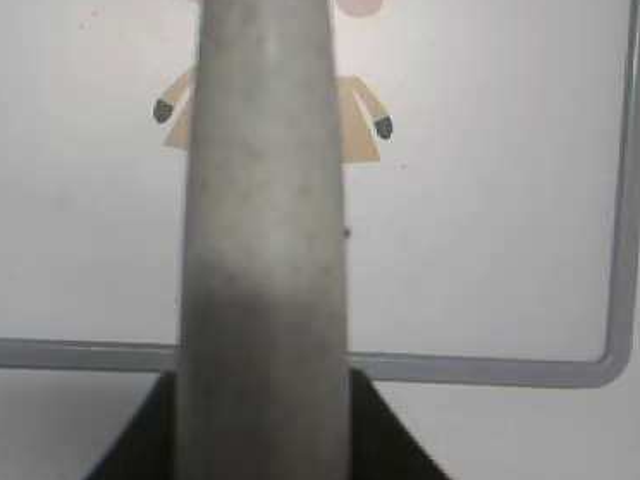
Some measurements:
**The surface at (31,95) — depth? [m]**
about 0.233 m

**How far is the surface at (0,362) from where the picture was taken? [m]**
about 0.235 m

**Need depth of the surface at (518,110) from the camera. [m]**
about 0.252 m

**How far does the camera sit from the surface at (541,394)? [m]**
about 0.262 m

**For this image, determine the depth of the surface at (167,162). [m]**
about 0.238 m

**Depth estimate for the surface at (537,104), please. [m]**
about 0.253 m

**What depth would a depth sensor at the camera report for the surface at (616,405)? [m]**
about 0.265 m

